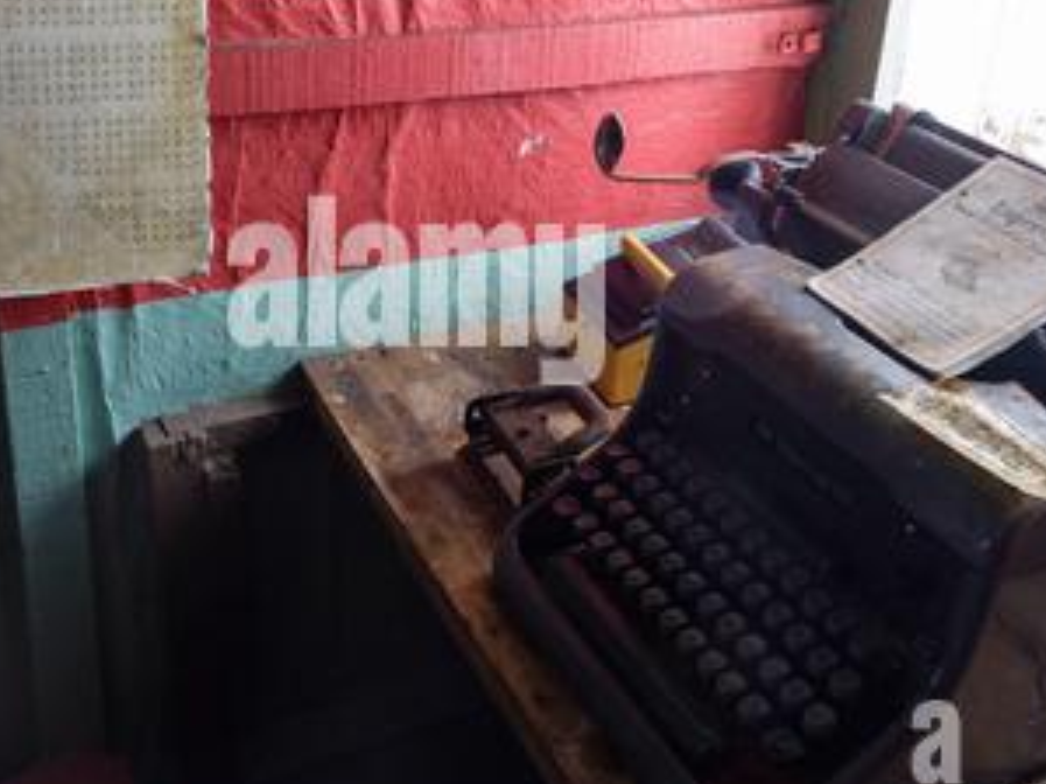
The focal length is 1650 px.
### how far is the typewriter keyboard near (715, 614) from the paper document on desk near (984, 267) in real life
Don't use digits.
twenty-three centimetres

### What depth does the camera see the paper document on desk near (984, 267) at? Don't use digits.
eighty-six centimetres

### Which is closest to the camera between the typewriter space bar near (627, 659) and the spot at pixel (750, 64)?
the typewriter space bar near (627, 659)

### How far off is the typewriter keyboard near (715, 614) from whoever took this picture? Don't use digits.
eighty-four centimetres

### What is the distance between the camera and the spot at pixel (946, 250)? Don't use digits.
eighty-eight centimetres

### Looking at this photo, what's the depth of the spot at pixel (344, 397)? Don't use digits.
one hundred fifteen centimetres

### Are the camera and the spot at pixel (365, 362) separated by more than 170 centimetres? Return a boolean.
false

### Please determine how far apart the typewriter space bar near (627, 659) and the spot at pixel (344, 397) are. Don't use digits.
thirty-seven centimetres

